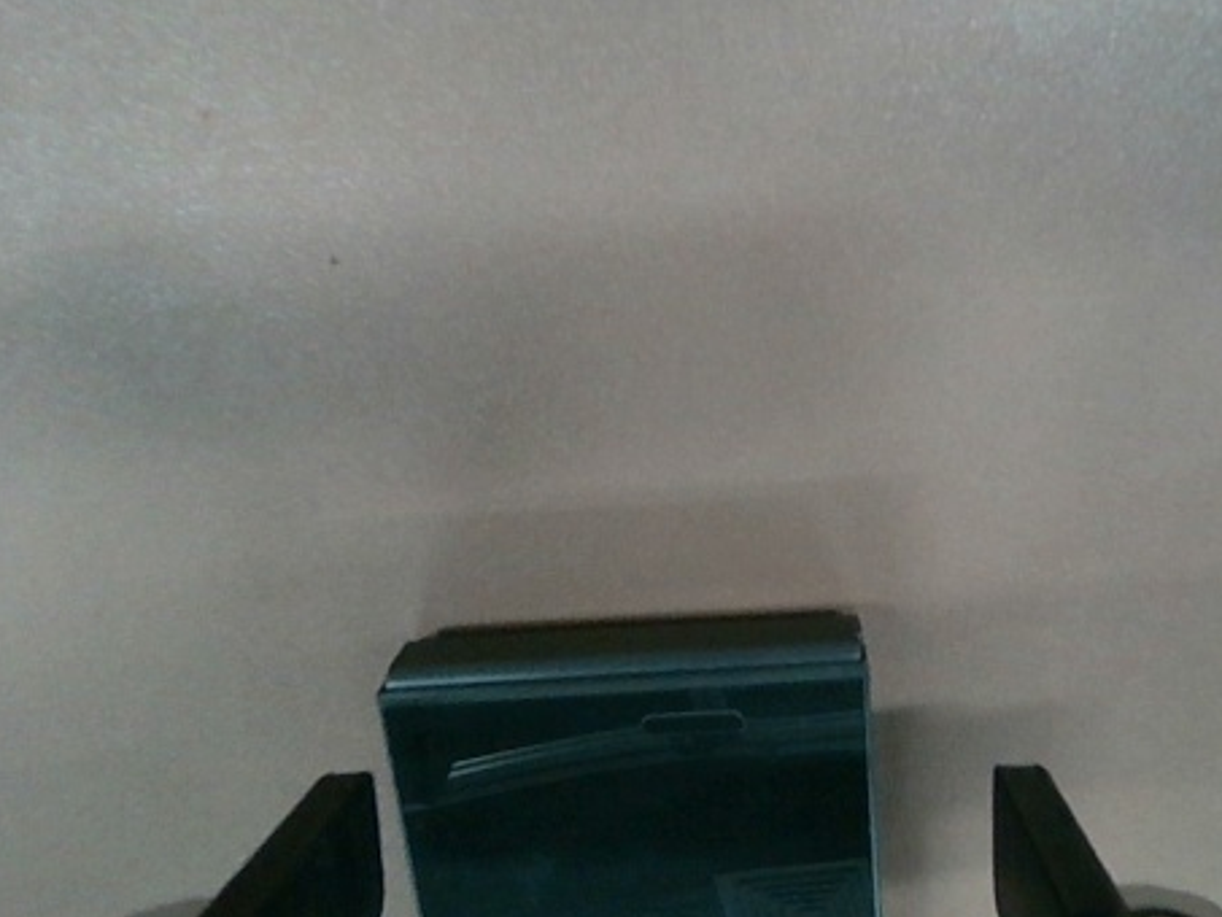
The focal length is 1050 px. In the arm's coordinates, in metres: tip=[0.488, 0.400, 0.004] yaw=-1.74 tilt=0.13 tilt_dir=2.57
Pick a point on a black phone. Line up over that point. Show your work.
Black phone: pixel (640, 861)
Spot straight below the gripper: (687, 788)
Offset right in the picture ≈ -0.006 m
Offset up in the picture ≈ -0.005 m
Picture right, in the arm's axes = (cos(yaw), sin(yaw)) = (cos(-1.74), sin(-1.74)) = (-0.168, -0.986)
Picture up, in the arm's axes = (-sin(yaw), cos(yaw)) = (0.986, -0.168)
Move = offset right · picture right + offset up · picture up = -0.006 · (-0.168, -0.986) + (-0.005) · (0.986, -0.168) = (-0.004, 0.007) m
Target = tip + move = (0.488, 0.400) + (-0.004, 0.007) = (0.484, 0.407) m
Length of the move = √((-0.004)² + 0.007²) = 0.008 m
Lined up before moving (within 0.02 m)? 0.008 < 0.02, so yes
